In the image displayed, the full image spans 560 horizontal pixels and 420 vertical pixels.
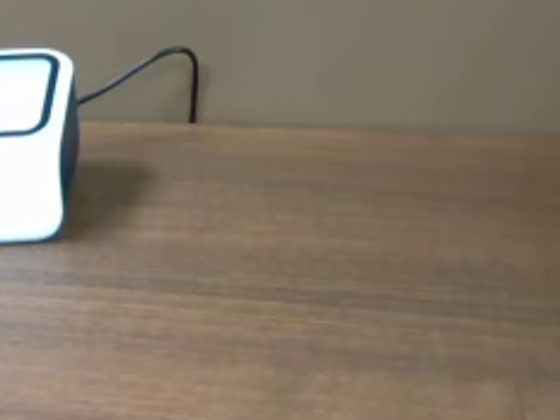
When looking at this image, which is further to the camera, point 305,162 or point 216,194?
point 305,162

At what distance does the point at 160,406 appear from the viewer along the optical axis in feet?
1.19

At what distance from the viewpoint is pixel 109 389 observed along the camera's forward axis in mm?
374

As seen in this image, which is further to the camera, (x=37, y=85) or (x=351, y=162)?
(x=351, y=162)

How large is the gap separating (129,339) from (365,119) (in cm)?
29.9

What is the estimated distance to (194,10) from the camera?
1.952 feet

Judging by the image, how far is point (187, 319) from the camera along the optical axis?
418 millimetres

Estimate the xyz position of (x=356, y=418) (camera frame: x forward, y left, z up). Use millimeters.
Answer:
(356, -34, -92)

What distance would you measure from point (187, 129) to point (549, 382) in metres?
0.36

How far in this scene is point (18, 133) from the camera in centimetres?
46.9

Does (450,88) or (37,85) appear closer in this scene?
(37,85)

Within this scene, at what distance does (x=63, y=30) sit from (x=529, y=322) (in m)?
0.41

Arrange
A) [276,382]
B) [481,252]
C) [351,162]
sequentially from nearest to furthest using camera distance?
[276,382]
[481,252]
[351,162]

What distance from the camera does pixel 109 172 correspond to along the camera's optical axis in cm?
56.5

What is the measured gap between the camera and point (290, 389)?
0.37m

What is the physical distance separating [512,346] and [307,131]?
278 millimetres

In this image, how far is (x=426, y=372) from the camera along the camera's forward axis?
38.2 cm

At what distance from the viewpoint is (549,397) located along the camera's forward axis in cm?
36.7

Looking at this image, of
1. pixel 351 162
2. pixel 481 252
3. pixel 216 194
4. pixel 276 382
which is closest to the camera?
pixel 276 382

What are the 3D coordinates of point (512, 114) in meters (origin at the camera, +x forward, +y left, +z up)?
(0.611, -0.182, 0.075)

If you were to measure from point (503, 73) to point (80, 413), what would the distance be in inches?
15.79

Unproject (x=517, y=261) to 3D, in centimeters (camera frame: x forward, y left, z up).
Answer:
(46.1, -13.8, -2.9)

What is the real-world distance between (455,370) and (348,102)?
289 mm
